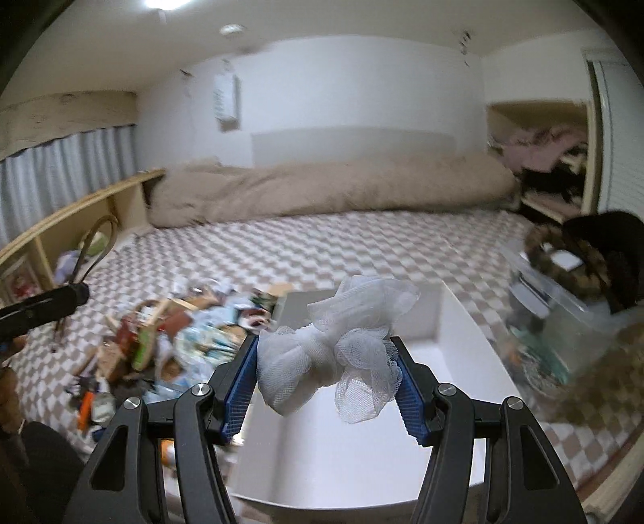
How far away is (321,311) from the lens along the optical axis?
110 mm

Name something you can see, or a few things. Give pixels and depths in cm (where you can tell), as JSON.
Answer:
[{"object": "open white box", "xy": [463, 355], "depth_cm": 26.9}, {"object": "clear plastic bin", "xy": [572, 306]}, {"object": "white mesh pouf", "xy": [334, 359]}, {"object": "wooden shelf", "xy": [81, 218]}]

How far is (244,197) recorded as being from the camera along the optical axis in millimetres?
1023

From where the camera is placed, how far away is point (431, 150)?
3.747ft

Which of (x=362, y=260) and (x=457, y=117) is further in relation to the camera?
(x=457, y=117)

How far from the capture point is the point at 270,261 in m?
0.67

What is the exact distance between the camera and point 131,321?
361 millimetres

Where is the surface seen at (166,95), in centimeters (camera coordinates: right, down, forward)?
(-90.8, -103.3, 92.3)

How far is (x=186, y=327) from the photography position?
35.2cm

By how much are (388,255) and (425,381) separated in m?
0.61

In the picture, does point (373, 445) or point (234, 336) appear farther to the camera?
point (234, 336)

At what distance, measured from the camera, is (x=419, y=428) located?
0.208ft

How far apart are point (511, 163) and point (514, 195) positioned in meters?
0.17

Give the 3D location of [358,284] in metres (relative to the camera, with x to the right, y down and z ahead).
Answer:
(0.016, 0.004, 0.113)

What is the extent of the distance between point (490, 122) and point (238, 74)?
56.16 inches

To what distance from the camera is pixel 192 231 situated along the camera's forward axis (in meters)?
0.97

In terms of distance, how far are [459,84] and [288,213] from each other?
1.22 meters

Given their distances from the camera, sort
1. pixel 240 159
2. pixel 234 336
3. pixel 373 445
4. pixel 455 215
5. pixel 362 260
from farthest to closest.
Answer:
pixel 240 159 > pixel 455 215 > pixel 362 260 > pixel 234 336 > pixel 373 445
